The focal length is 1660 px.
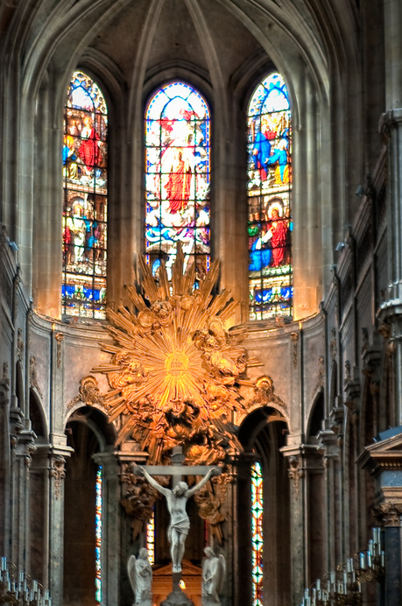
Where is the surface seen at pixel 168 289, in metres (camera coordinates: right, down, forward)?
(-0.74, -0.31, 37.78)

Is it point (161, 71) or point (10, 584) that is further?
point (161, 71)

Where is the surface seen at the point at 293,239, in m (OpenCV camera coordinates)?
(2.16, -1.48, 38.61)

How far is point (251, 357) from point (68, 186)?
6174 millimetres

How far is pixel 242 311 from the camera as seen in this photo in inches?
1561

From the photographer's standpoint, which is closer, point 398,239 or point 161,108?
point 398,239

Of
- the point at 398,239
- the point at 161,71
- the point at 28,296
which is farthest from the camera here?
the point at 161,71

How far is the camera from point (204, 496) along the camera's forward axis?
37881 millimetres

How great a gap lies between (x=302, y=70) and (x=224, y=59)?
3.02m

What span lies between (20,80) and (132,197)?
239 inches

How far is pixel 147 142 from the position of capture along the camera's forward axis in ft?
137

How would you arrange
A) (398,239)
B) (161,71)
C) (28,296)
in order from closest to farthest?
(398,239) < (28,296) < (161,71)

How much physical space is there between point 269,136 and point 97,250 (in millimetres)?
5063

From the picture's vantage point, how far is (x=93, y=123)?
40843 mm

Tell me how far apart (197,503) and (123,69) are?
36.2 ft

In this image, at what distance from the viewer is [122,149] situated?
40848 mm

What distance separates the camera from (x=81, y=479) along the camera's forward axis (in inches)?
1592

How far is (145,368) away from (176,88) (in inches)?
327

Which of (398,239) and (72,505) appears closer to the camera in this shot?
(398,239)

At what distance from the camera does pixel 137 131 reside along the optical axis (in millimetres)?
41106

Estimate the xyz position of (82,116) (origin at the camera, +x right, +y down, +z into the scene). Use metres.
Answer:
(-2.89, -4.57, 40.53)

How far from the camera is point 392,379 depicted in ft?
80.6

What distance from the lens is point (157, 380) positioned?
1474 inches
